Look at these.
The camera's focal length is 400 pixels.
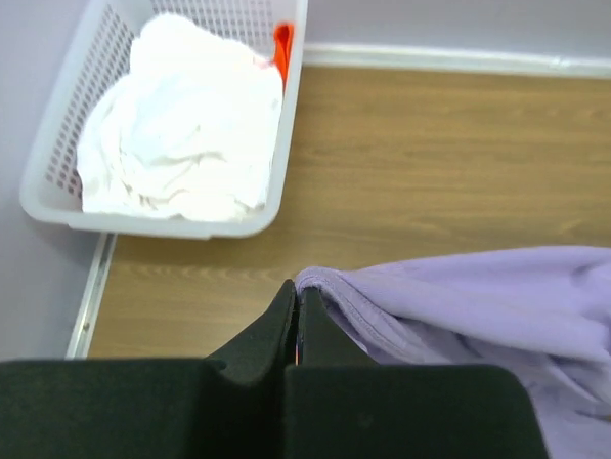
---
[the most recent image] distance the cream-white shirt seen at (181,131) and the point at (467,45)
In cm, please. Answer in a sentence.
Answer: The direct distance between the cream-white shirt seen at (181,131) and the point at (467,45) works out to 41.3 cm.
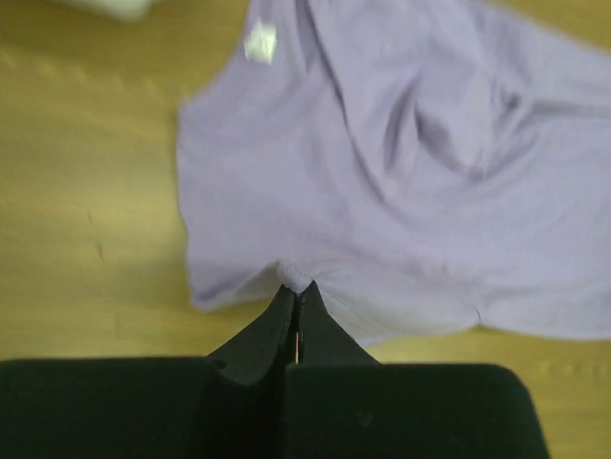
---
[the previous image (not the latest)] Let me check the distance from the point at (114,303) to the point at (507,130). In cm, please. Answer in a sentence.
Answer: Between the point at (114,303) and the point at (507,130), the distance is 53.9 cm.
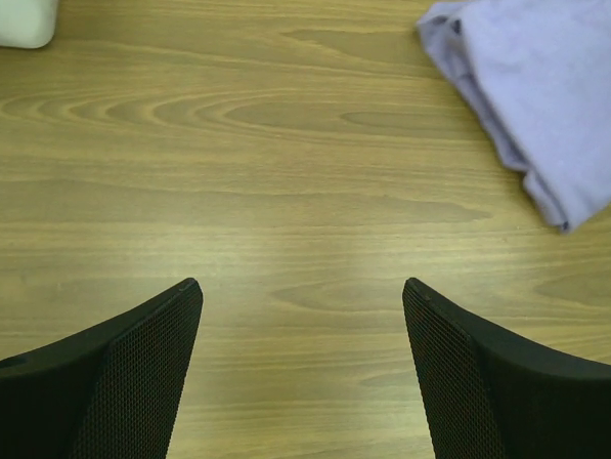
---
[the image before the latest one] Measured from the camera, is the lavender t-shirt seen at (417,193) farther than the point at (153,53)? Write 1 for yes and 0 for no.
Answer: 1
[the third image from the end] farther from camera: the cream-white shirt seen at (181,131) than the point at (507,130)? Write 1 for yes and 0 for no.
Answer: 0
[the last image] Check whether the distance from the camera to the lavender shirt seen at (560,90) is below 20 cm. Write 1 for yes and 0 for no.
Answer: 0
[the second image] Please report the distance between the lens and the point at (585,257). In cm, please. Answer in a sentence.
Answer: As far as I can tell, the point at (585,257) is 43.1 cm from the camera.
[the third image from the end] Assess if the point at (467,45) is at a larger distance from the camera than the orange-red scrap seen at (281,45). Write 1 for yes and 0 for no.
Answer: 1
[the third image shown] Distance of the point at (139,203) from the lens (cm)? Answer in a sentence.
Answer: The camera is separated from the point at (139,203) by 31.2 cm.
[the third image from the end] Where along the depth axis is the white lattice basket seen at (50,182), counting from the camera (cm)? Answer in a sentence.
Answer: The distance between the lens and the white lattice basket seen at (50,182) is 42.7 cm.
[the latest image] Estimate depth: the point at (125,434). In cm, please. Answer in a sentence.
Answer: The photo places the point at (125,434) at a depth of 9.3 cm.
